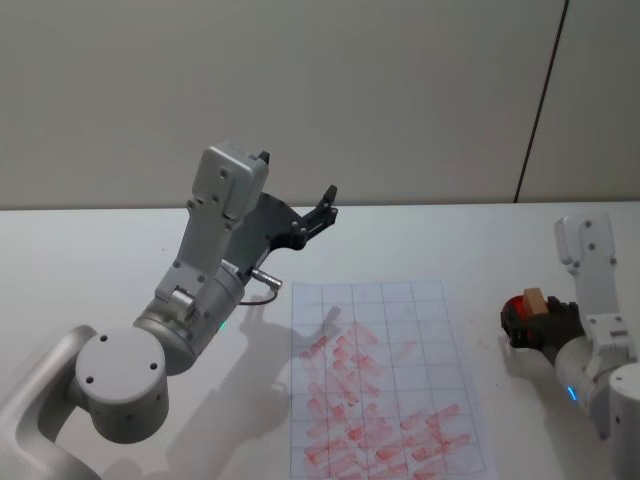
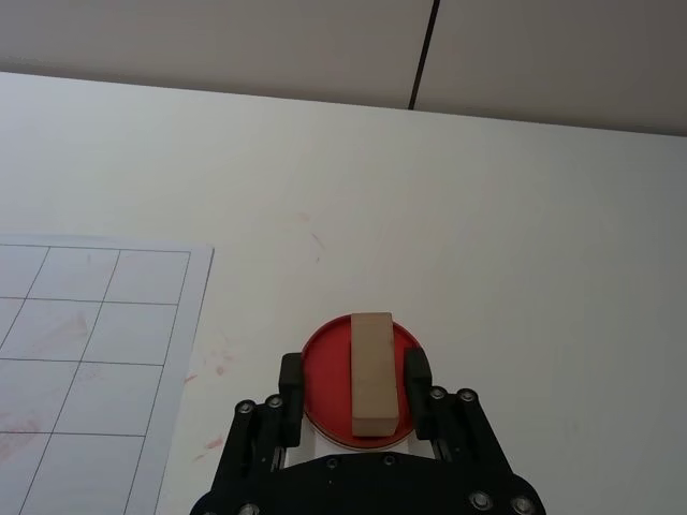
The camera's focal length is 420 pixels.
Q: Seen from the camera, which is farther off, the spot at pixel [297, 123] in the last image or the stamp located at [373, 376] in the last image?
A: spot at pixel [297, 123] in the last image
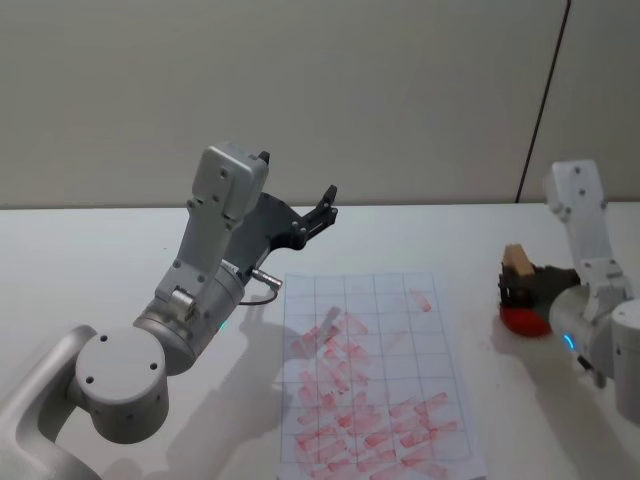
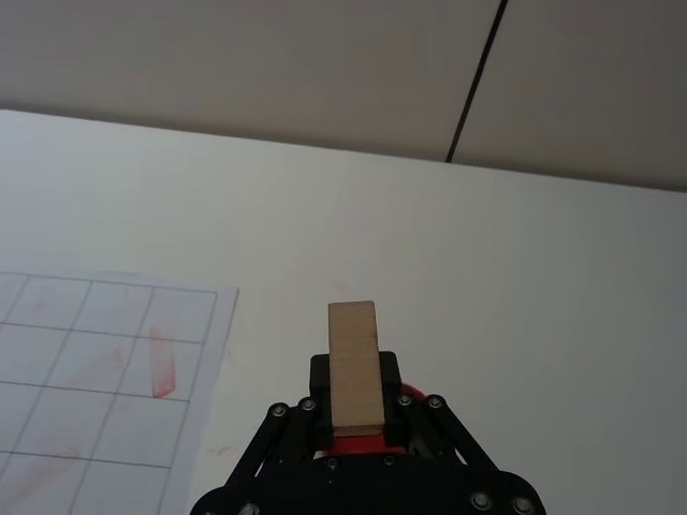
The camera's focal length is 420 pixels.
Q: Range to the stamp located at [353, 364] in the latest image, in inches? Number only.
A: 6.1
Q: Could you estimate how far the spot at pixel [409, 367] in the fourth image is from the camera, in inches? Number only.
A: 10.6
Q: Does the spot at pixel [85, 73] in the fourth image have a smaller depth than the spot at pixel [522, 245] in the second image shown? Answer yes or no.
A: no
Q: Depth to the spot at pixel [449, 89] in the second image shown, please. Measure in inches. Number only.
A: 14.2
